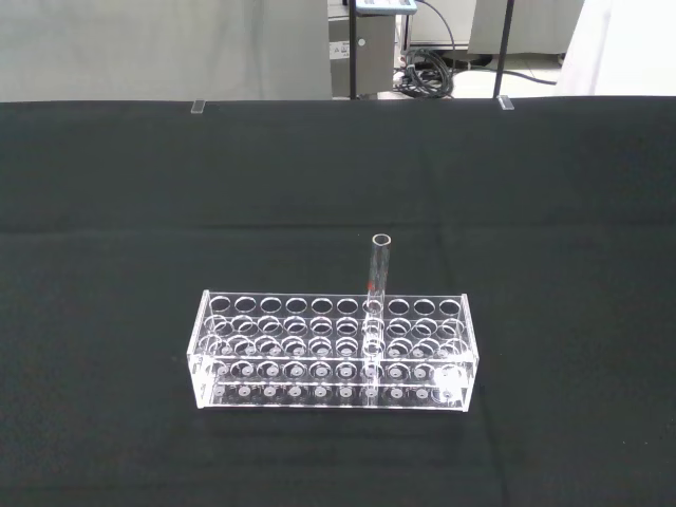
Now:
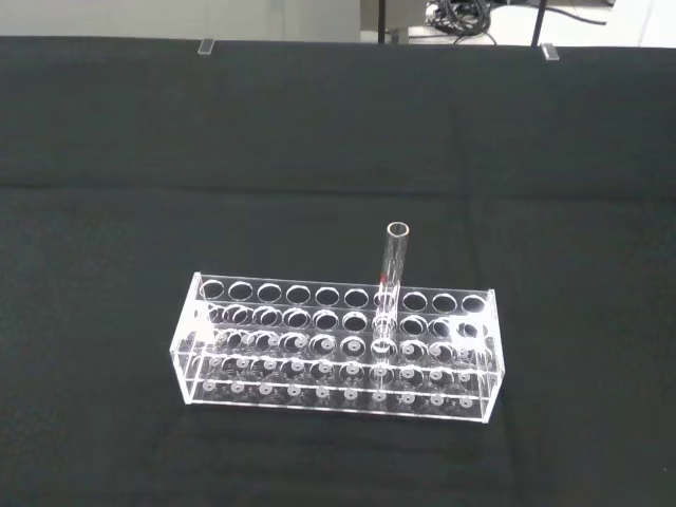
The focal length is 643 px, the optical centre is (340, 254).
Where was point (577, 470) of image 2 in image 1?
[547, 447]
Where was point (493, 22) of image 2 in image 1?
[455, 86]
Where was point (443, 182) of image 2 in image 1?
[417, 213]
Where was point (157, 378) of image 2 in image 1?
[171, 388]
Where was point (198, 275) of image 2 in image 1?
[206, 292]
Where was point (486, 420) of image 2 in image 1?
[466, 409]
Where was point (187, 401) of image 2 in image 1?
[200, 406]
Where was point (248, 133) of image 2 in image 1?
[241, 178]
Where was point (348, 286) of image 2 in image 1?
[339, 297]
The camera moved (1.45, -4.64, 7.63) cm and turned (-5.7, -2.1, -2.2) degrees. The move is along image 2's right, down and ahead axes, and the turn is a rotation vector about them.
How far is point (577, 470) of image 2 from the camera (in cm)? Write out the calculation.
Same point in image 1: (547, 447)
Lens distortion: small
Corrected for the turn = (547, 447) rotated by (5.7, 2.1, 2.2) degrees = (561, 389)
Disparity in y = 389 - 470 = -81 px
Pixels from centre = 389 - 254 = 135 px
Depth = (focal length · move down - pixels from centre · move ahead) / disparity = (643 · (-4.64) - 135 · 7.63) / (-81) = (-2983.52 - 1030.05) / (-81) = -4013.57 / (-81) = 49.6 cm
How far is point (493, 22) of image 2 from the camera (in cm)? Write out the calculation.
Same point in image 1: (455, 86)
Lens distortion: small
Corrected for the turn = (455, 86) rotated by (5.7, 2.1, 2.2) degrees = (491, 19)
Disparity in y = 19 - 22 = -3 px, too small to triangulate
Depth by eye ≈ 254.6 cm
